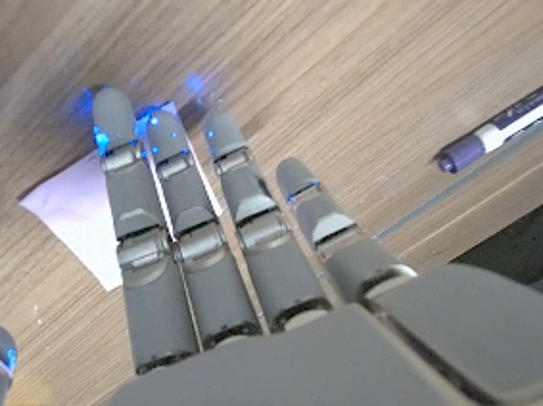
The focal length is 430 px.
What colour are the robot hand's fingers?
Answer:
Mostly grey
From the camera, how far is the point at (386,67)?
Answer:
23.9 centimetres.
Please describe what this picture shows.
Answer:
A grey robotic hand with jointed fingers reaches over a wood-grain surface, with a pale piece of paper partly beneath its fingers. A marker with a dark purple cap lies off to the right. Small spots of bright blue light show on and around the fingertips.
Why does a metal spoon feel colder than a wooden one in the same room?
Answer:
Metal conducts heat away from your hand faster than wood does.
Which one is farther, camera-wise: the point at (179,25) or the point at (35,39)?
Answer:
The point at (179,25).
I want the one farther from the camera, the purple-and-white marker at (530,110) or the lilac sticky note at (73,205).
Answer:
The purple-and-white marker.
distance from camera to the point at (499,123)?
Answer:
34.1 centimetres.
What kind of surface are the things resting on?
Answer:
A wood-grain surface
